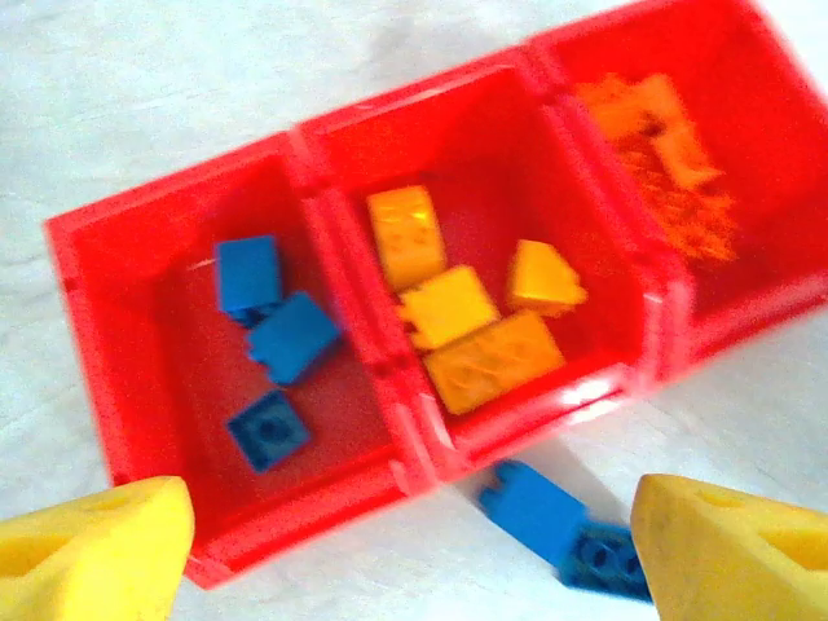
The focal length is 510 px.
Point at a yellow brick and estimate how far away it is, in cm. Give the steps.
Location: (406, 232)
Endpoints: (378, 244), (437, 230)
Apparent size = sqrt((437 - 378)**2 + (244 - 230)**2) = 61 px
Real size ~ 3.4 cm
Depth = focal length * real size / apparent size = 510 * 3.4 / 61 = 28.4 cm
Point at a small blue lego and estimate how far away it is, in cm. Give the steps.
Location: (249, 261)
Endpoints: (219, 285), (280, 278)
Apparent size = sqrt((280 - 219)**2 + (285 - 278)**2) = 61 px
Real size ~ 3.2 cm
Depth = focal length * real size / apparent size = 510 * 3.2 / 61 = 26.8 cm
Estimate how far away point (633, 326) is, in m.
0.24
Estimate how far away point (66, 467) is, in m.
0.28
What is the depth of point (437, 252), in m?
0.28
